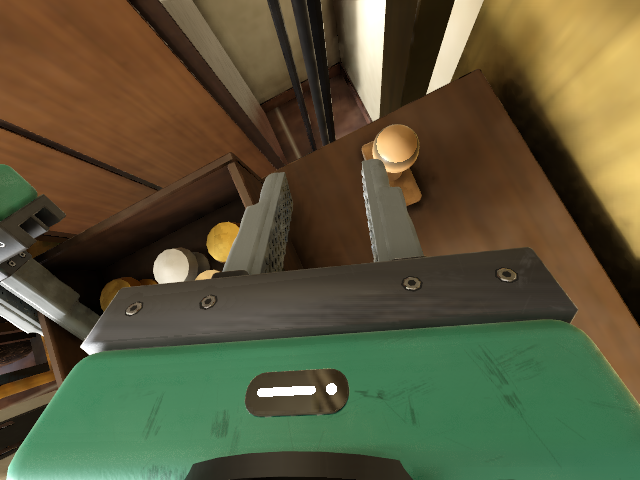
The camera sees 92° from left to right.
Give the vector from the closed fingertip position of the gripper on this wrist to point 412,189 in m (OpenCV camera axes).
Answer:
(0.073, -0.011, 0.090)

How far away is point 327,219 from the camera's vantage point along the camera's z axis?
0.913ft

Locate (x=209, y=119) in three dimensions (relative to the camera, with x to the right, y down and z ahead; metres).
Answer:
(-0.301, -0.329, 0.840)

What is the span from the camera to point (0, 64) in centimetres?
50.9

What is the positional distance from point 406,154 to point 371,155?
6.4 centimetres

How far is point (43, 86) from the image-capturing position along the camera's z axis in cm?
57.1

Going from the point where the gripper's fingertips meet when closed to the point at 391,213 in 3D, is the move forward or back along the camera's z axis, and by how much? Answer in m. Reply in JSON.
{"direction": "back", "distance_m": 0.047}

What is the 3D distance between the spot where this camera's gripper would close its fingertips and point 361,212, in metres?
0.117

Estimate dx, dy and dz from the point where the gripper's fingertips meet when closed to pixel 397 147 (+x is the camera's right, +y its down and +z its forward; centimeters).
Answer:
(4.7, -3.0, 3.7)

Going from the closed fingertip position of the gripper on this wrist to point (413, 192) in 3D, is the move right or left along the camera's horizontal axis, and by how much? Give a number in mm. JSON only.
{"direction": "right", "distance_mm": 73}

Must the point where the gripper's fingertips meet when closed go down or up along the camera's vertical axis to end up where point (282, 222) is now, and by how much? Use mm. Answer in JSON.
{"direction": "down", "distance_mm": 22}

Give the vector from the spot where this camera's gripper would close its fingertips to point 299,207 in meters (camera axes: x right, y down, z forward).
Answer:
(-0.022, 0.000, 0.122)

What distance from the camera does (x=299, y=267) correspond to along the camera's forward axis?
259mm

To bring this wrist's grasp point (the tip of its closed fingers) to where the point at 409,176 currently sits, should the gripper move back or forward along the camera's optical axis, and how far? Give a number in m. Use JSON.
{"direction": "forward", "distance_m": 0.092}

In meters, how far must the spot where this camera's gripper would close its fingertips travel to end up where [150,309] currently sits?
0.106

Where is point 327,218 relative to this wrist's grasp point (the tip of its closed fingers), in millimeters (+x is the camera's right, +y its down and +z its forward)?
(4, 11, 116)

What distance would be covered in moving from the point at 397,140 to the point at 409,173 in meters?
0.062

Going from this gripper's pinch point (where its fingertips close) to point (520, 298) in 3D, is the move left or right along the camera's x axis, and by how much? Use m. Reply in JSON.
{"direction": "right", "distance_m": 0.039}

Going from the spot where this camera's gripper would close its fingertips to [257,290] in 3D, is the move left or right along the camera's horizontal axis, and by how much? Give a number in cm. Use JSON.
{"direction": "left", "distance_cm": 1.9}
